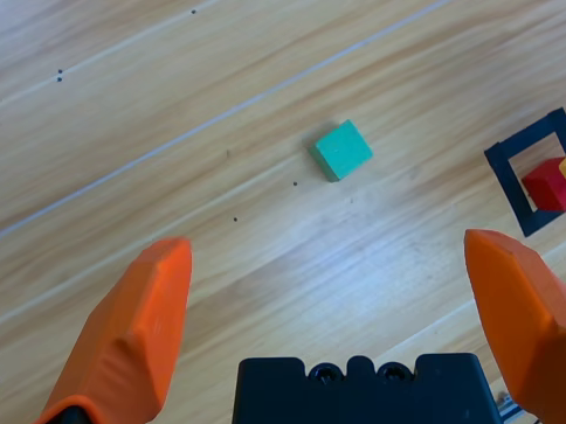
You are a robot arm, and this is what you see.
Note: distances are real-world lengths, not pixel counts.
From point (317,192), how far is point (60,153)? Answer: 24.0 cm
How far from the camera would you say point (246,29) is? Answer: 44.1 cm
Am I right that point (317,192) is closer to the camera than point (239,411), or not? Reply YES or NO. Answer: NO
Length of the straight line joining point (246,29) and point (239,411)? Answer: 42.3 cm
If I'm looking through this camera, how far away is point (357,125)? Answer: 45.4 cm
Distance of point (273,57) from the lens? Answer: 44.4 cm
